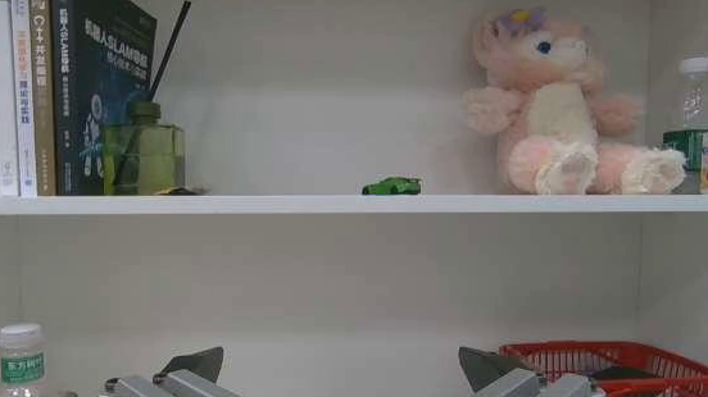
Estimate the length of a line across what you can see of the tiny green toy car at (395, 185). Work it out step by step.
Actual size ≈ 7.3 cm
Opposite edges: (364, 185), (420, 185)
Size in the image = 420 - 364 = 56 px
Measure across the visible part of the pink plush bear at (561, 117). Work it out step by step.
Actual size ≈ 18.6 cm
Opposite edges: (499, 167), (601, 86)
Size in the image = √((601 - 499)² + (167 - 86)²) = 130 px
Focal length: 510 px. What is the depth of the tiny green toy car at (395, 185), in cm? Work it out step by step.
Distance from the camera = focal length × actual size / size in the image = 510 × 7.3 / 56 = 66.5 cm
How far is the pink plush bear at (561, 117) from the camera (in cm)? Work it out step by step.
Distance from the camera = focal length × actual size / size in the image = 510 × 18.6 / 130 = 73.0 cm
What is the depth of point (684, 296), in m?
0.72
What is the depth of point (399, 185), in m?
0.62
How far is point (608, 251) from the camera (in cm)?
80.9
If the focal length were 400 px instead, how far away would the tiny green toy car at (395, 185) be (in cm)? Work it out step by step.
Distance from the camera = focal length × actual size / size in the image = 400 × 7.3 / 56 = 52.1 cm
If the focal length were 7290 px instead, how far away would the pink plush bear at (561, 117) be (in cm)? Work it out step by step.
Distance from the camera = focal length × actual size / size in the image = 7290 × 18.6 / 130 = 1043.0 cm
